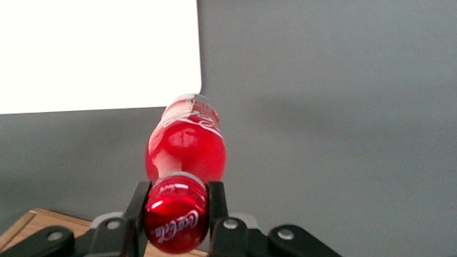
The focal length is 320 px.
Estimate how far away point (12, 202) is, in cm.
55.0
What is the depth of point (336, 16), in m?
0.478
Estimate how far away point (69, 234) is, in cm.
10.5
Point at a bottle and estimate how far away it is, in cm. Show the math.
Location: (185, 147)
Endpoints: (146, 173), (222, 174)
Size in pixels = sqrt((222 - 146)**2 + (174 - 173)**2) = 76 px
Physical size ~ 4.4 cm
Distance from the camera = focal length * physical size / size in pixels = 320 * 4.4 / 76 = 18.5 cm
